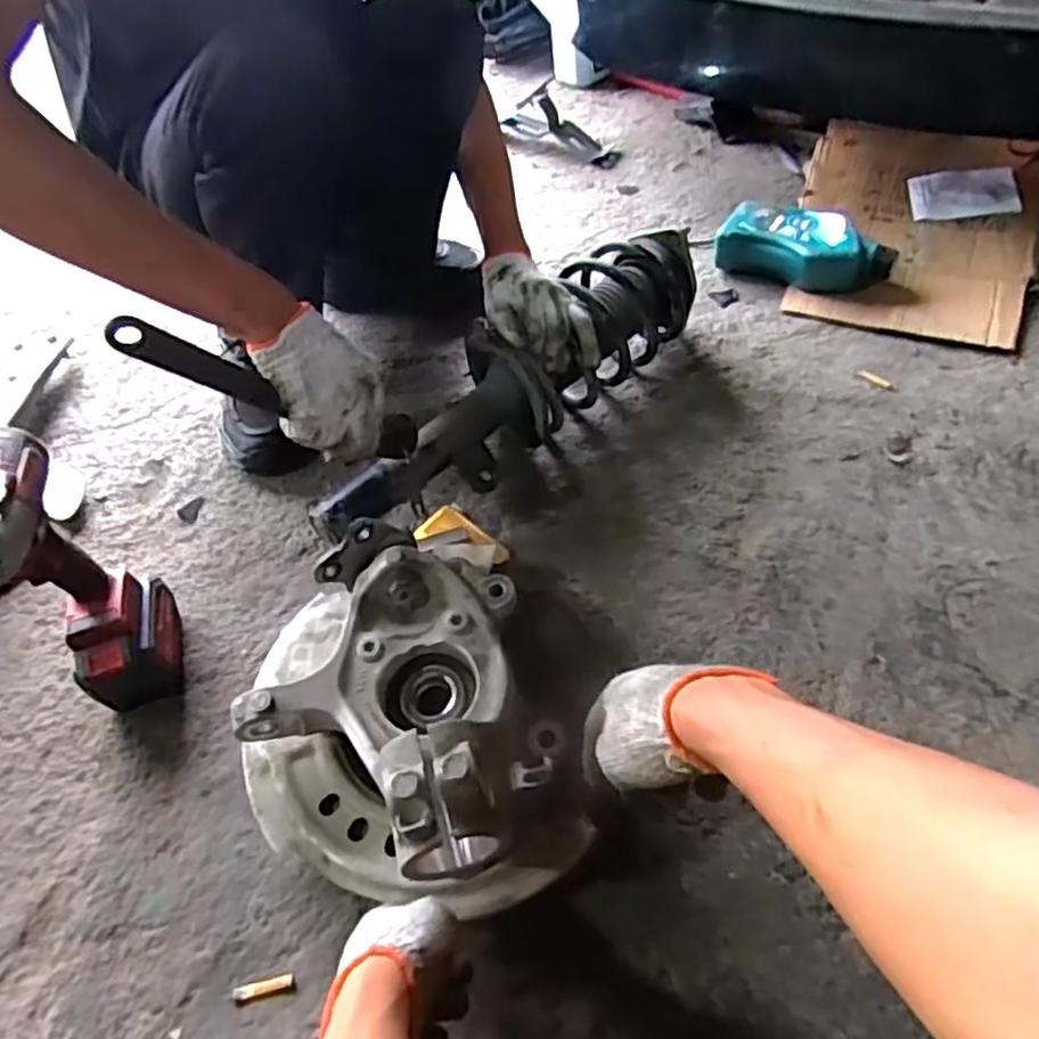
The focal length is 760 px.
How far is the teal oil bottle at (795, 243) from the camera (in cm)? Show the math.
Edges: (714, 238), (892, 262)
Real span ≈ 24.6 cm
Span in pixels = √((892 − 714)² + (262 − 238)²) = 180 px
Distance = focal length × real span / span in pixels = 760 × 24.6 / 180 = 103.9 cm
